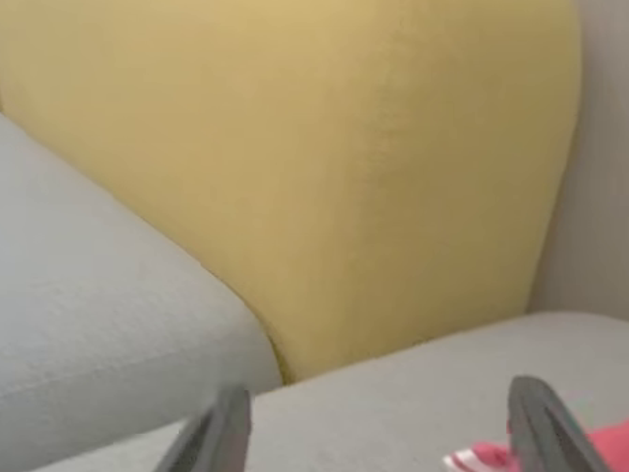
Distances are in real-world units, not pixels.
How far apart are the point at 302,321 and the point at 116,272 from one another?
0.590ft

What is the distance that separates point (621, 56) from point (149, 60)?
20.85 inches

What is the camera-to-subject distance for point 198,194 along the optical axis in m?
0.782

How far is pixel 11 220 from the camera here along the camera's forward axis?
724 millimetres

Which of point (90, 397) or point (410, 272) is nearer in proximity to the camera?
point (90, 397)

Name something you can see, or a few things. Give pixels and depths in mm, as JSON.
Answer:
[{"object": "yellow backrest", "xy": [280, 123], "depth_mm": 638}]

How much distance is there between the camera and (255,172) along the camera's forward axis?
0.683 meters

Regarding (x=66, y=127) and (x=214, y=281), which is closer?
(x=214, y=281)

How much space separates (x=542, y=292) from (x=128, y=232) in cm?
48.7

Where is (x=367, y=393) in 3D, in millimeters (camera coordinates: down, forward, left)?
(112, 466, -38)

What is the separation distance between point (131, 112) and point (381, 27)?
444 mm

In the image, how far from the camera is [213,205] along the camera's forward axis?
29.89 inches

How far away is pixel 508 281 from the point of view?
0.731 meters

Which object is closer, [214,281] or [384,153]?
[384,153]

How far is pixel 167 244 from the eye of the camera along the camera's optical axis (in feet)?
2.499

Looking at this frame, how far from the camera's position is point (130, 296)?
61.3 centimetres

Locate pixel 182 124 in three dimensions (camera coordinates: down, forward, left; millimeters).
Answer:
(-122, 794, 146)

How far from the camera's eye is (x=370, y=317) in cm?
63.4
